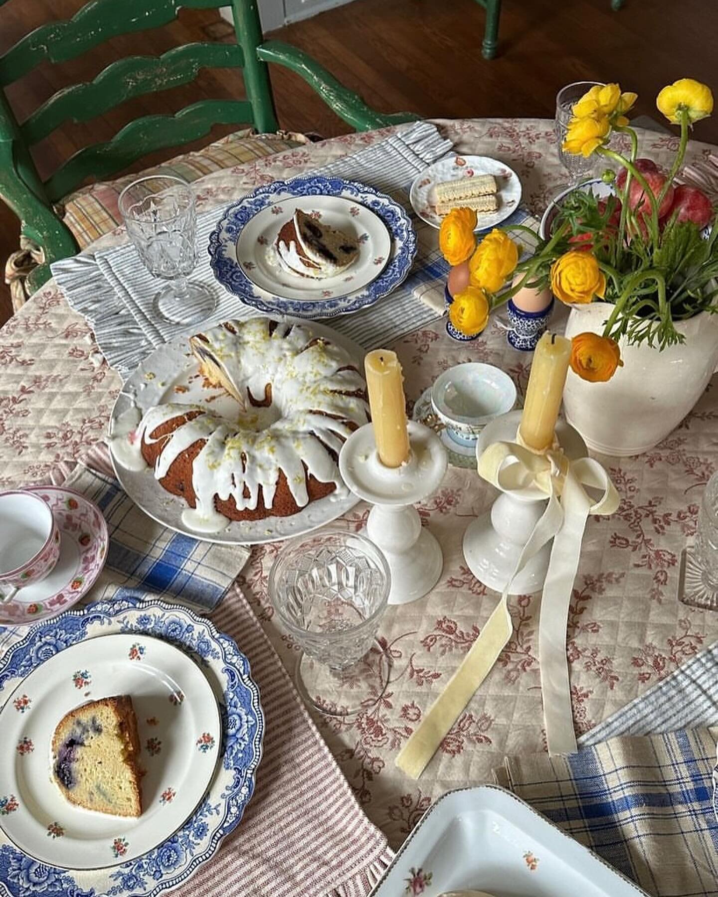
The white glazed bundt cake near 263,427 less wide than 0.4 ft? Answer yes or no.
No
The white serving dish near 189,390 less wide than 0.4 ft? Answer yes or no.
No
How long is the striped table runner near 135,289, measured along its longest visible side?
Approximately 1.5 ft
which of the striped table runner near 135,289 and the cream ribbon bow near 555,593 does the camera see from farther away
The striped table runner
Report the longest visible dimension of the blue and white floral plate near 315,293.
Approximately 0.9 ft
